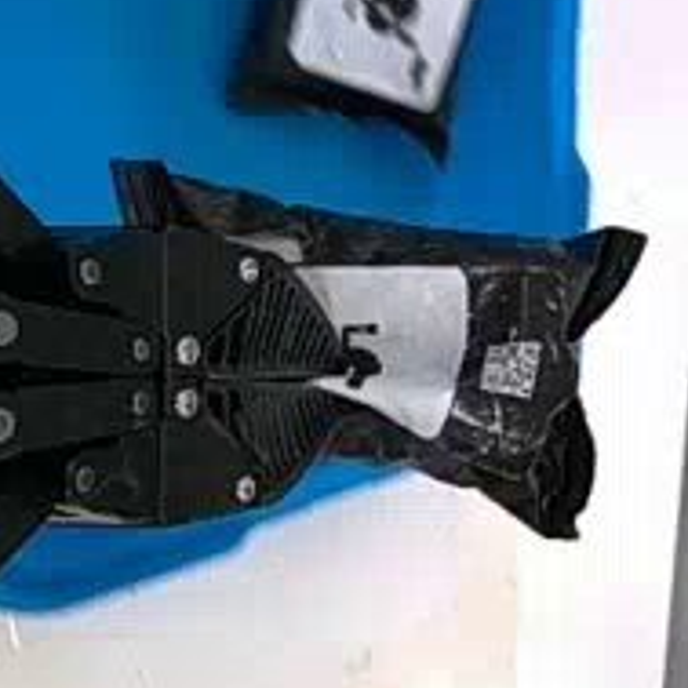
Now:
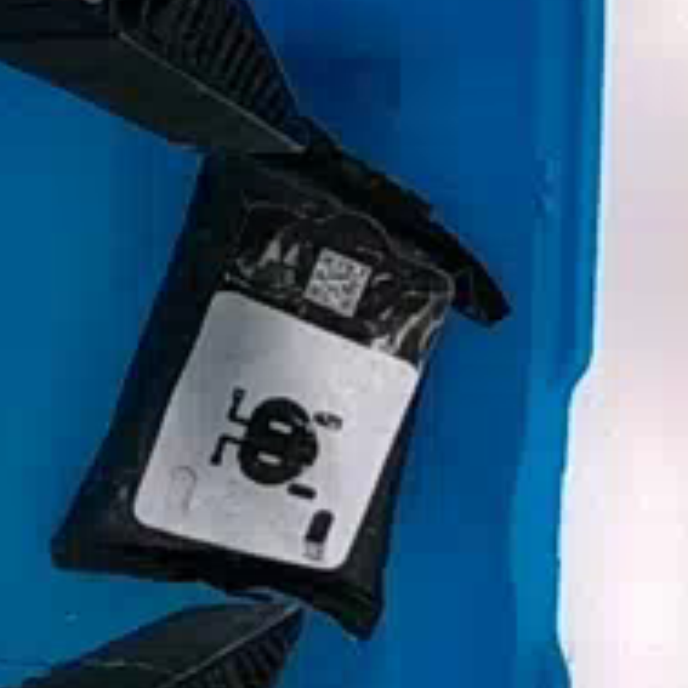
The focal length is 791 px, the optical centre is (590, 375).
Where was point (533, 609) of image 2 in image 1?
[570, 120]
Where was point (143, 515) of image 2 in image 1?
[314, 41]
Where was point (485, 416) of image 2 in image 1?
out of view
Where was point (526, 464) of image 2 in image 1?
[563, 11]
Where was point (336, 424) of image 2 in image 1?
out of view
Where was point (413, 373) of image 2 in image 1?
out of view
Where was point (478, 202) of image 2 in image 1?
out of view
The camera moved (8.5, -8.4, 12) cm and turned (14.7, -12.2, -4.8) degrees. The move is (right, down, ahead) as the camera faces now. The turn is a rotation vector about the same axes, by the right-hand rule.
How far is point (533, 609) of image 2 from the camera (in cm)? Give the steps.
Same point in image 1: (570, 120)
Lens distortion: small
With the camera's turn undone = (570, 120) rotated by (-14.7, 12.2, 4.8) degrees = (750, 335)
Shift in y = 335 - 609 = -274 px
Pixels from centre = 335 - 375 = -40 px
Depth = (focal length * move down - pixels from centre * move ahead) / shift = (791 * (-8.4) - (-40) * 12) / (-274) = (-6644.4 - (-480)) / (-274) = -6164.4 / (-274) = 22.5 cm
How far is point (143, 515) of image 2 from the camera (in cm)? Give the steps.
Same point in image 1: (314, 41)
Lens distortion: small
With the camera's turn undone = (314, 41) rotated by (-14.7, 12.2, 4.8) degrees = (523, 258)
Shift in x = 523 - 143 = 380 px
Pixels from centre = 523 - 590 = -67 px
Depth = (focal length * move right - pixels from centre * move ahead) / shift = (791 * 8.5 - (-67) * 12) / 380 = (6723.5 - (-804)) / 380 = 7527.5 / 380 = 19.8 cm
